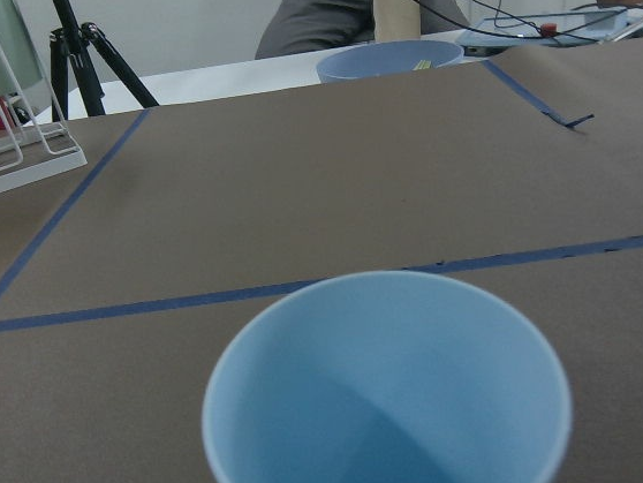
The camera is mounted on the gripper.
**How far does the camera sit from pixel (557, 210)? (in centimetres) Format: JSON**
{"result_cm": 32.3}

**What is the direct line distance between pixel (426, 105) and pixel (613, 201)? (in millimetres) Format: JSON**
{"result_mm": 220}

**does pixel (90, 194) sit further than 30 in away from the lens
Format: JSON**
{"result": false}

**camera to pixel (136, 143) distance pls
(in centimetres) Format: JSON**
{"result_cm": 52.4}

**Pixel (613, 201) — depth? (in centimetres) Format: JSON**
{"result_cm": 32.3}

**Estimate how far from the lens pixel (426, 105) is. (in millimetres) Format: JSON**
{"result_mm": 501}

